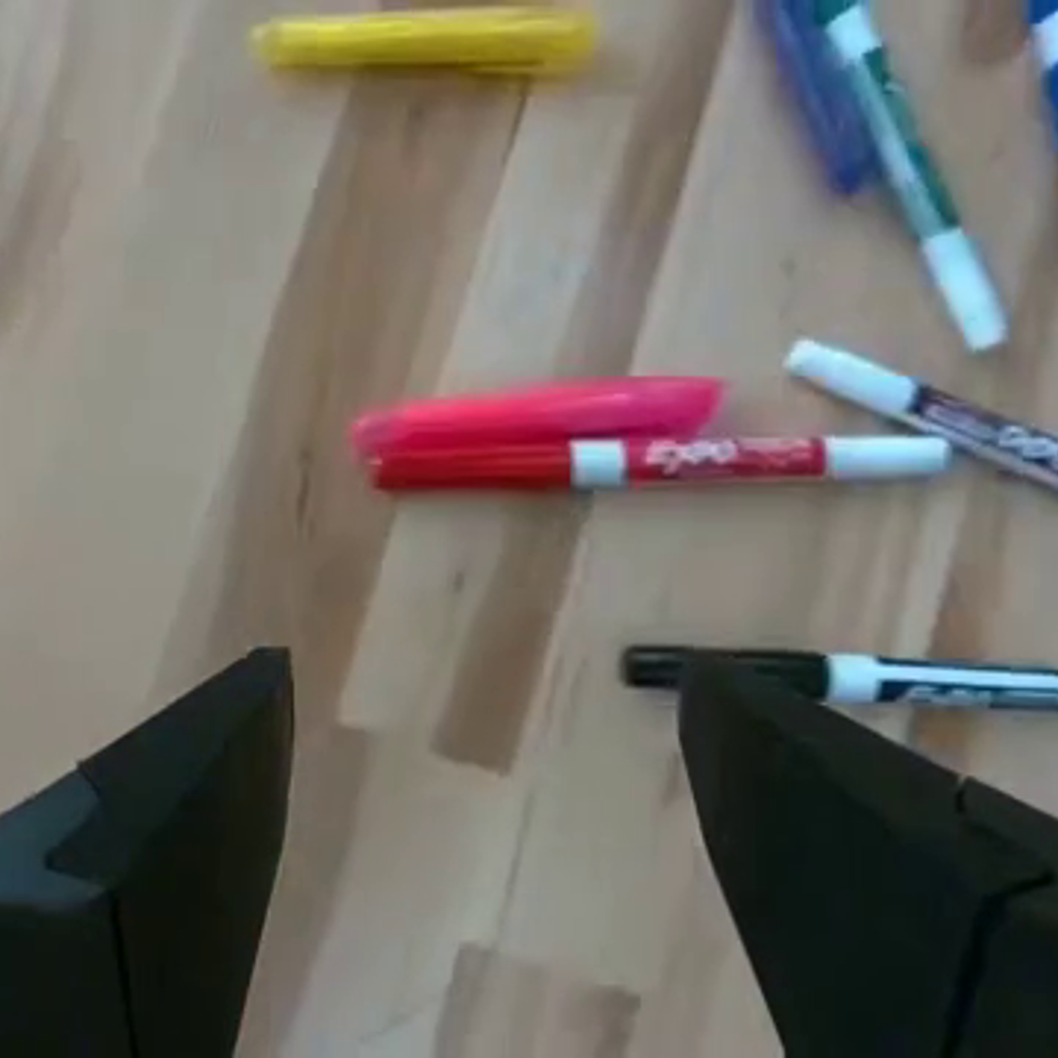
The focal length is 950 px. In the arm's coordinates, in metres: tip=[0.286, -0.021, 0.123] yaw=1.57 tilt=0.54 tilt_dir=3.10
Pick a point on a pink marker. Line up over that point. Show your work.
Pink marker: pixel (662, 407)
Where the gripper would land: (449, 715)
Gap right in the image ≈ 0.050 m
Gap up in the image ≈ 0.072 m
Image right, in the arm's axes = (cos(yaw), sin(yaw)) = (cos(1.57), sin(1.57)) = (0.001, 1.000)
Image up, in the arm's axes = (-sin(yaw), cos(yaw)) = (-1.000, 0.001)
Move = gap right × image right + gap up × image up = 0.050 × (0.001, 1.000) + 0.072 × (-1.000, 0.001) = (-0.072, 0.050) m
Goal = tip + move = (0.286, -0.021) + (-0.072, 0.050) = (0.214, 0.029) m
Distance to move = √((-0.072)² + 0.050²) = 0.088 m
Lined up to begin with (within 0.02 m)? 0.088 ≥ 0.02, so no
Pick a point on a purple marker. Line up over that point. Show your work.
Purple marker: pixel (800, 45)
Where the gripper would land: (449, 715)
Gap right in the image ≈ 0.088 m
Gap up in the image ≈ 0.164 m
Image right, in the arm's axes = (cos(yaw), sin(yaw)) = (cos(1.57), sin(1.57)) = (0.001, 1.000)
Image up, in the arm's axes = (-sin(yaw), cos(yaw)) = (-1.000, 0.001)
Move = gap right × image right + gap up × image up = 0.088 × (0.001, 1.000) + 0.164 × (-1.000, 0.001) = (-0.164, 0.088) m
Goal = tip + move = (0.286, -0.021) + (-0.164, 0.088) = (0.122, 0.067) m
Distance to move = √((-0.164)² + 0.088²) = 0.186 m
Lined up to begin with (within 0.02 m)? 0.186 ≥ 0.02, so no
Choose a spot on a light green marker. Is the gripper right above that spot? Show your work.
Light green marker: pixel (962, 280)
Where the gripper would land: (449, 715)
Gap right in the image ≈ 0.125 m
Gap up in the image ≈ 0.103 m
Image right, in the arm's axes = (cos(yaw), sin(yaw)) = (cos(1.57), sin(1.57)) = (0.001, 1.000)
Image up, in the arm's axes = (-sin(yaw), cos(yaw)) = (-1.000, 0.001)
Move = gap right × image right + gap up × image up = 0.125 × (0.001, 1.000) + 0.103 × (-1.000, 0.001) = (-0.103, 0.125) m
Goal = tip + move = (0.286, -0.021) + (-0.103, 0.125) = (0.183, 0.104) m
Distance to move = √((-0.103)² + 0.125²) = 0.162 m
Lined up (within 0.02 m)? 0.162 ≥ 0.02, so no
